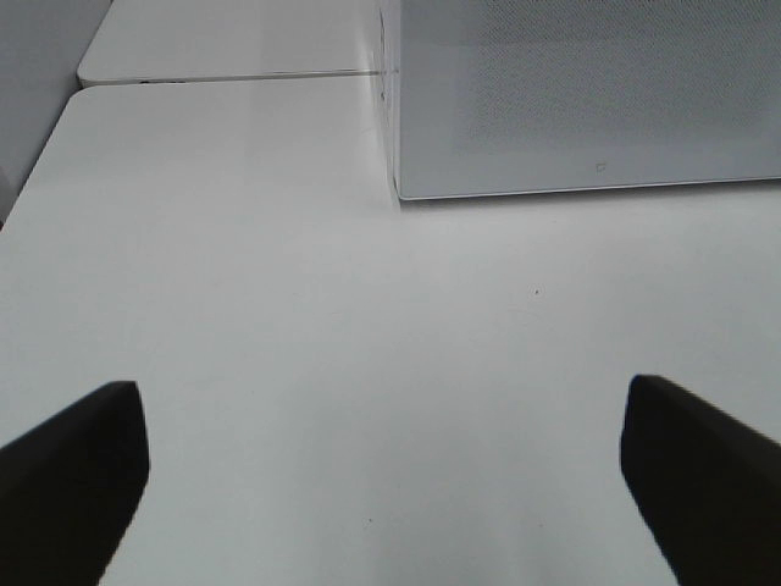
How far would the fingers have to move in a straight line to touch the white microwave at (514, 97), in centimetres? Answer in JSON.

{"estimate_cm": 37.9}

